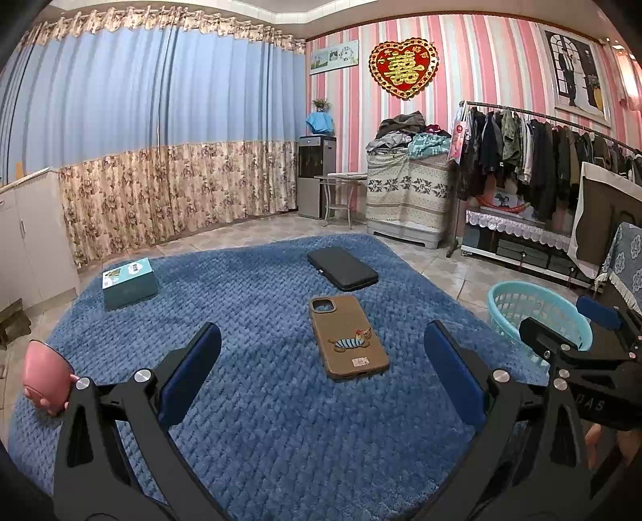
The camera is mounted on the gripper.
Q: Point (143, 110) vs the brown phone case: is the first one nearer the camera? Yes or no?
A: no
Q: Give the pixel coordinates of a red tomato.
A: I can't answer that: there isn't a red tomato in the photo.
